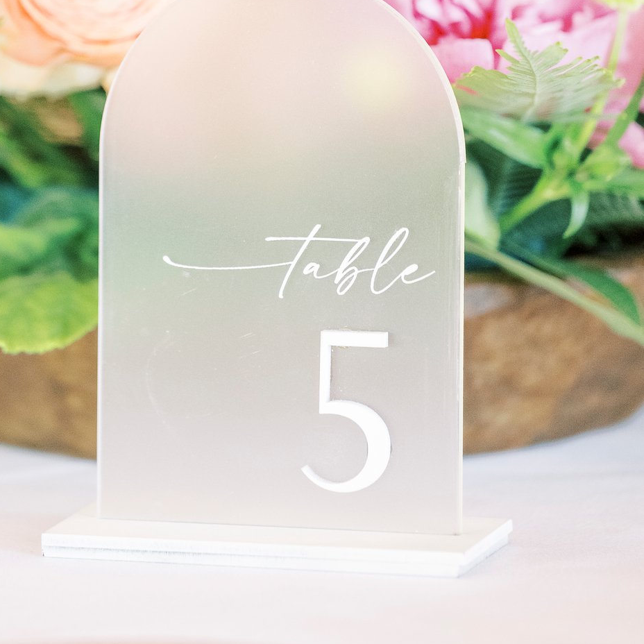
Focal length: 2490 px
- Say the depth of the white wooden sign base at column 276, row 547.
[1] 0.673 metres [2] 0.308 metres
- [1]
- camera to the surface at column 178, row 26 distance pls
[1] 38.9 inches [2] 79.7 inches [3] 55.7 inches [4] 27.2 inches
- [4]
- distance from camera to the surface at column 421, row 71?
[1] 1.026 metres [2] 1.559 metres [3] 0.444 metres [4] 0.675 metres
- [4]
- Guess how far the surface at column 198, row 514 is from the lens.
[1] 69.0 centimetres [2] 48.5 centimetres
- [1]
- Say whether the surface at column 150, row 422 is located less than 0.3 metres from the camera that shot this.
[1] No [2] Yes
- [1]
